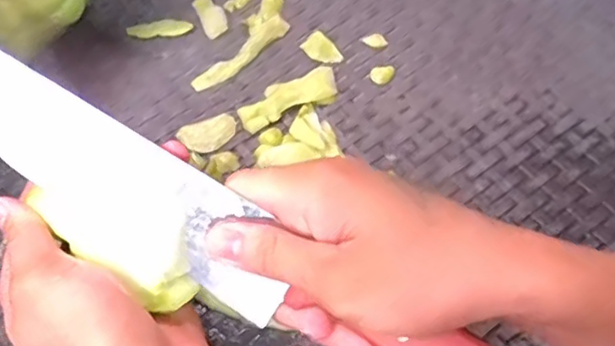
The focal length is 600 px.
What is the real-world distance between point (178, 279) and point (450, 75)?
0.262 meters

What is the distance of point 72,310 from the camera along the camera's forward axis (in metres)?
0.224

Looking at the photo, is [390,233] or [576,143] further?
[576,143]

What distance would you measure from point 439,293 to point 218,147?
221 mm

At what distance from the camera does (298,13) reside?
1.576ft

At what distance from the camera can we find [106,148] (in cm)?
27.4

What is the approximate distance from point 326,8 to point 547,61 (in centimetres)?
16.3

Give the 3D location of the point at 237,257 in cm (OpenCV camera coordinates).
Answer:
(-3.2, 3.8, 26.5)

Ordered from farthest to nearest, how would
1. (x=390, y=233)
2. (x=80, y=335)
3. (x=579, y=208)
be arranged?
(x=579, y=208)
(x=390, y=233)
(x=80, y=335)

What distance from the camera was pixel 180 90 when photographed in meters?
0.447

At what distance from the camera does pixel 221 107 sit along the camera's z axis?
444 millimetres

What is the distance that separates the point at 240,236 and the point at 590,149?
0.870 feet

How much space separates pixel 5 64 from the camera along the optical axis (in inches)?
10.52

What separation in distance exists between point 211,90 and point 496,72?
20.3 centimetres

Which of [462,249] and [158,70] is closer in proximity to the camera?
[462,249]

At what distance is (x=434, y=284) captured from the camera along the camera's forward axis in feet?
0.804

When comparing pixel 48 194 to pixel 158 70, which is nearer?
pixel 48 194

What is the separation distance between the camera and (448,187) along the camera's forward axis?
1.326ft

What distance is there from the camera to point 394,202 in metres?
0.254

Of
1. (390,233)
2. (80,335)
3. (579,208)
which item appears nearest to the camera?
(80,335)

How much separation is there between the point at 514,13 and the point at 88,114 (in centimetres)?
33.2

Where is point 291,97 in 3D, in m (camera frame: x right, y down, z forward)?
(-0.012, -0.053, 0.436)

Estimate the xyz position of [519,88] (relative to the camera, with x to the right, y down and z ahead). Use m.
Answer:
(0.144, -0.057, 0.438)
